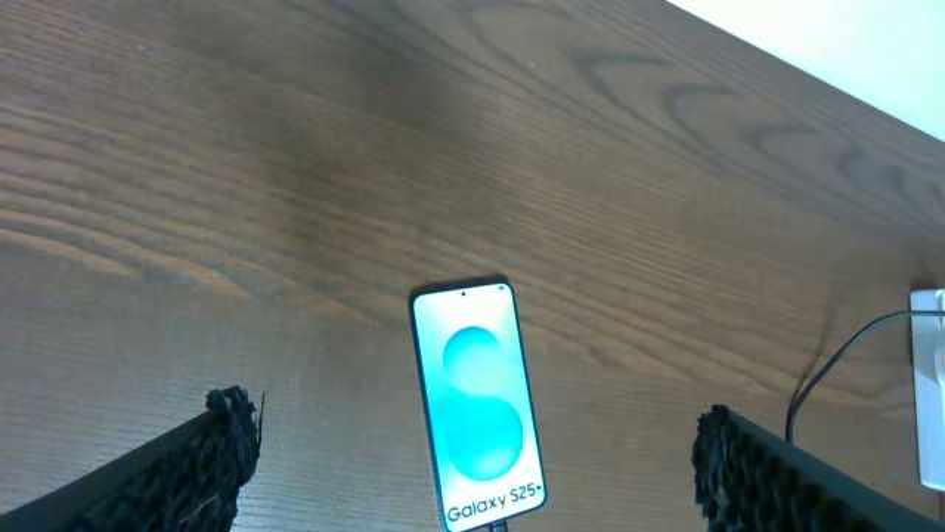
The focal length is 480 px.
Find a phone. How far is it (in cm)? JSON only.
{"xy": [464, 315], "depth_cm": 32.6}
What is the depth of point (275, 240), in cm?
29.9
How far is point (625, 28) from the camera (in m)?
0.431
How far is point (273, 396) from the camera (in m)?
0.285
